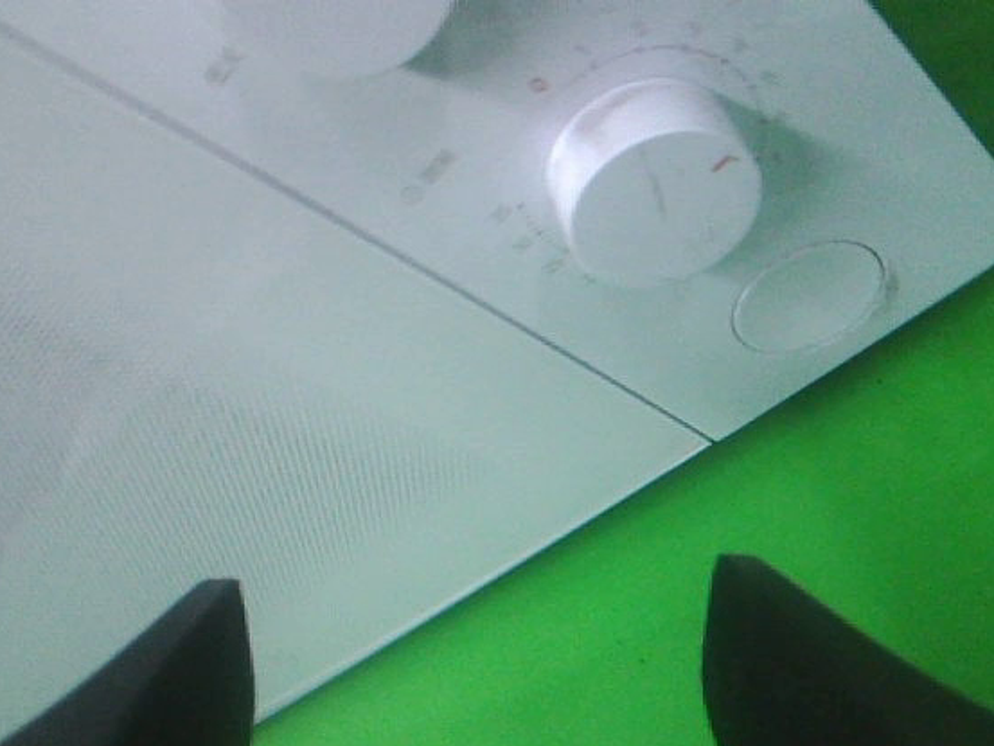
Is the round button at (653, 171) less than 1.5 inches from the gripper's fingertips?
Nope.
